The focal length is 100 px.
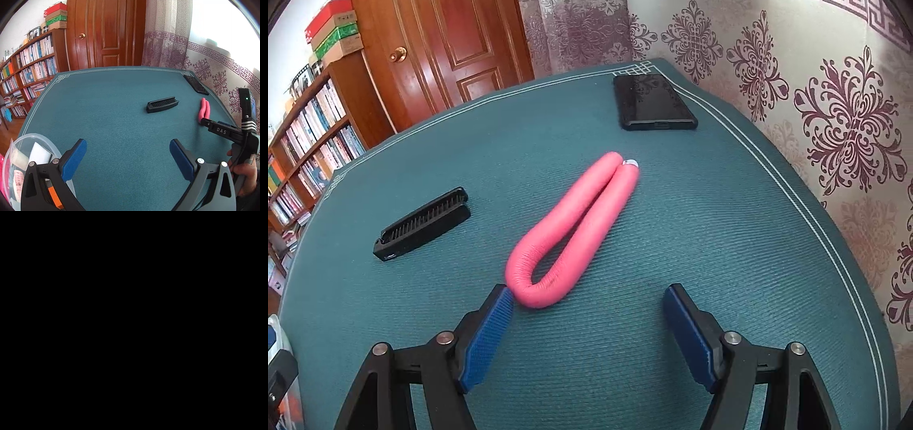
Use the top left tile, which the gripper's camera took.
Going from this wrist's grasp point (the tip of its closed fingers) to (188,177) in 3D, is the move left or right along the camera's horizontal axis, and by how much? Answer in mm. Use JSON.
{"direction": "right", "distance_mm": 49}

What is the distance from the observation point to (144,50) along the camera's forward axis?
0.80 m

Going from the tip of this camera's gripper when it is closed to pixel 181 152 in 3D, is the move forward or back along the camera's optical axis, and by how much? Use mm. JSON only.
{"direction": "back", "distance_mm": 52}

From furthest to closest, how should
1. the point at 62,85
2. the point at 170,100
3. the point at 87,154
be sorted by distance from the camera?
the point at 62,85
the point at 170,100
the point at 87,154

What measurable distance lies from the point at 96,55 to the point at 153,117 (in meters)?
1.02

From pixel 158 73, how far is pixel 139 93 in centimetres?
19.2

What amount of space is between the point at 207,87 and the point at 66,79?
0.68 m

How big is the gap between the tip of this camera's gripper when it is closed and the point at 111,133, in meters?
0.07

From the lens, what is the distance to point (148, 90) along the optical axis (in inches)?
12.19

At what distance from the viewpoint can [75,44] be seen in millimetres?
794

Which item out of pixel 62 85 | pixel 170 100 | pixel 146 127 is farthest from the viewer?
pixel 62 85

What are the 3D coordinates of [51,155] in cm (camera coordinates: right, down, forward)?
(-12.8, 7.5, 11.6)

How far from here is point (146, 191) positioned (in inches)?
4.56

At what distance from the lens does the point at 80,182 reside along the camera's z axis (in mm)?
117

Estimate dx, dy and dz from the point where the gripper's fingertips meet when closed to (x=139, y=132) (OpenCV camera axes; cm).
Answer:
(2.3, 0.8, 6.8)

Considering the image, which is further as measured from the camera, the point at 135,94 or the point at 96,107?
the point at 135,94

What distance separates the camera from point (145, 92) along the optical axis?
0.987 ft

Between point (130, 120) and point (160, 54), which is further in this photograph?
point (160, 54)

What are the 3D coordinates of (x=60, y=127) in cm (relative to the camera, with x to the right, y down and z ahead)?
(-15.7, 3.8, 19.3)

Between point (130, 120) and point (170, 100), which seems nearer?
point (130, 120)

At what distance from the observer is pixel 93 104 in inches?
9.88

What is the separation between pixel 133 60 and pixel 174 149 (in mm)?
1120

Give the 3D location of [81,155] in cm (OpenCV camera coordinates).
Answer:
(-5.0, 4.8, 9.1)

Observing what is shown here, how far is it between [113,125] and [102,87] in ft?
0.53

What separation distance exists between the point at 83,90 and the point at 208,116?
389mm

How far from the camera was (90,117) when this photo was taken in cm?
22.1

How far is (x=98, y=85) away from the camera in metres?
0.32
